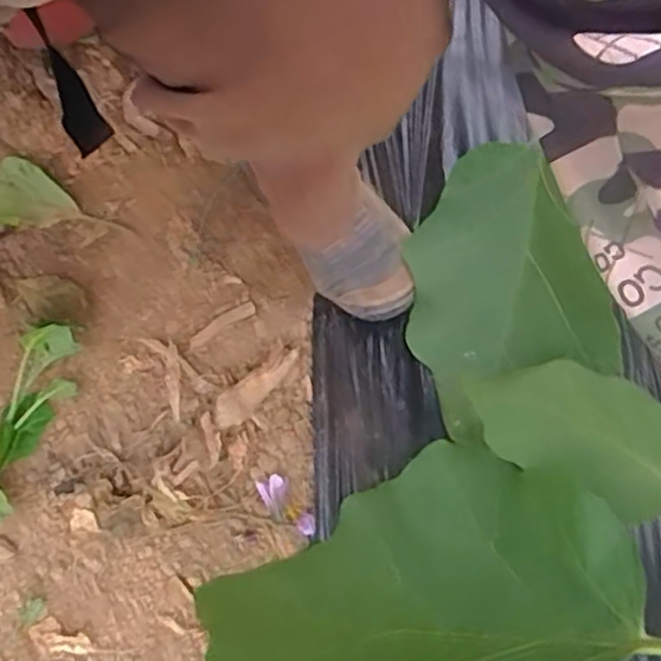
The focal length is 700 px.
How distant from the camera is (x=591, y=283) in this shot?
51.0 cm

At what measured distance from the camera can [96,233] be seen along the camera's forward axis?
0.676m

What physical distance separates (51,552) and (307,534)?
210 millimetres

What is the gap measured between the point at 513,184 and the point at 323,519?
1.025ft

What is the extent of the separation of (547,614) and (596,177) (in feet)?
0.781

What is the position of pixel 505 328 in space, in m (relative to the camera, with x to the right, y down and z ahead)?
(0.141, -0.003, 0.545)

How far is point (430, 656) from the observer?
0.396m

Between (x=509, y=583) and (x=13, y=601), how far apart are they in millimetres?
398

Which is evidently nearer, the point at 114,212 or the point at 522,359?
the point at 522,359

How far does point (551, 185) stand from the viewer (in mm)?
542

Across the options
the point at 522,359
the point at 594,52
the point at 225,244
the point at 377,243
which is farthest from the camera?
the point at 225,244

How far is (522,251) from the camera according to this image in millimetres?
552

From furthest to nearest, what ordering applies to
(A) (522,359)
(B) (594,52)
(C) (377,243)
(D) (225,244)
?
(D) (225,244) → (C) (377,243) → (A) (522,359) → (B) (594,52)

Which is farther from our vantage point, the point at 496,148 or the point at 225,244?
the point at 225,244

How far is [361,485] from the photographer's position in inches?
21.81

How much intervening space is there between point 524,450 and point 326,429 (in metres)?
0.199

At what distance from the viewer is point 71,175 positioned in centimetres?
69.6

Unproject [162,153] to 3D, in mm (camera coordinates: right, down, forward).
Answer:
(-166, -181, 706)

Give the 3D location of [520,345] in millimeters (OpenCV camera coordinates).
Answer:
(150, 10, 536)

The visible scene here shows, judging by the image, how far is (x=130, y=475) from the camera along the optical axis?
0.597 metres

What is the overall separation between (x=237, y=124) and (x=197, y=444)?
34.1 centimetres

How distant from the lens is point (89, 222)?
0.680 m
